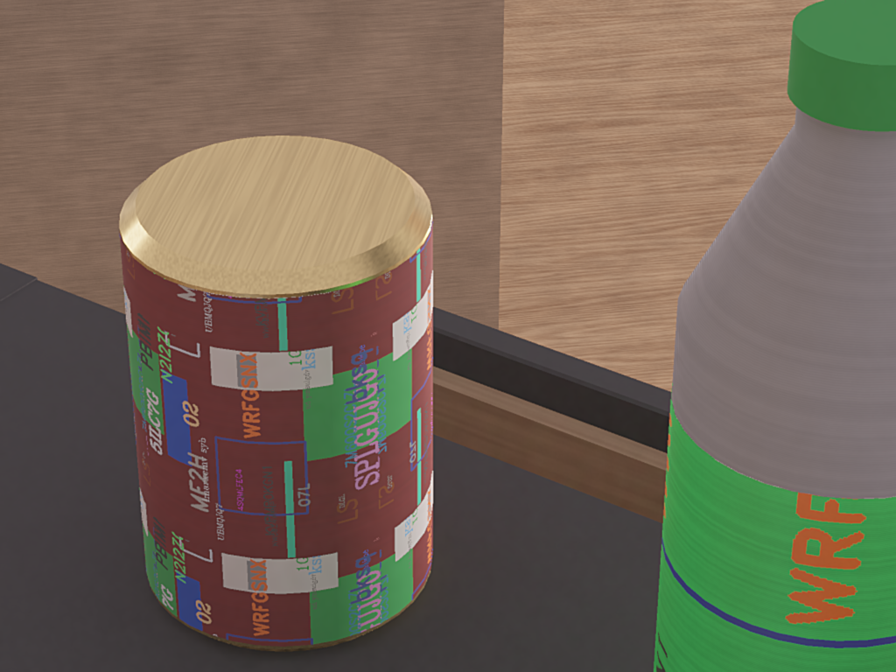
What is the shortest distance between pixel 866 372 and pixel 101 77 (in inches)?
69.17

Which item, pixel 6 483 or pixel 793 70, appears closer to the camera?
pixel 793 70

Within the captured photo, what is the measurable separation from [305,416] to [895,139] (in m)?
0.177

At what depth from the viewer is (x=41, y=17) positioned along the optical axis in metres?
2.095

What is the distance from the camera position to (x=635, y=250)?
3.253 m

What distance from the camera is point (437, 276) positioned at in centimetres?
230.0

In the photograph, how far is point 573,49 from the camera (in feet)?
12.453

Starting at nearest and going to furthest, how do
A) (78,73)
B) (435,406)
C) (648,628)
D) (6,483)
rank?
(648,628) < (6,483) < (435,406) < (78,73)

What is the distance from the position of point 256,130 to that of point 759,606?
5.751ft

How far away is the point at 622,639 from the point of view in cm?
60.0

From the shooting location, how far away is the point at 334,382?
552mm

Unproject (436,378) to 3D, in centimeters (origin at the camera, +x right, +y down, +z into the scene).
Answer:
(-0.4, 1.4, 76.2)

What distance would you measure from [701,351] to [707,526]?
37mm

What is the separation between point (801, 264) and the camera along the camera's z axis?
0.438m

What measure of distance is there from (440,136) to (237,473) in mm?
1672

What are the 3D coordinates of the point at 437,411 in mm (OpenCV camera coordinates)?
(-3, 24, 764)

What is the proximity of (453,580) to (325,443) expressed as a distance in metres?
0.078

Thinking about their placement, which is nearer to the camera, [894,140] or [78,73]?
[894,140]

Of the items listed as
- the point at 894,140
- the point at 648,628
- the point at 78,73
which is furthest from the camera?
the point at 78,73

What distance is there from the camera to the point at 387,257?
0.547 meters

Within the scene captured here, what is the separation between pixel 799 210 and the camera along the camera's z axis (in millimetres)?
438

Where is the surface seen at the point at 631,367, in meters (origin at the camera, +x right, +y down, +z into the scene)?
(0.230, 0.040, 3.002)

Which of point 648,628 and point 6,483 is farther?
point 6,483
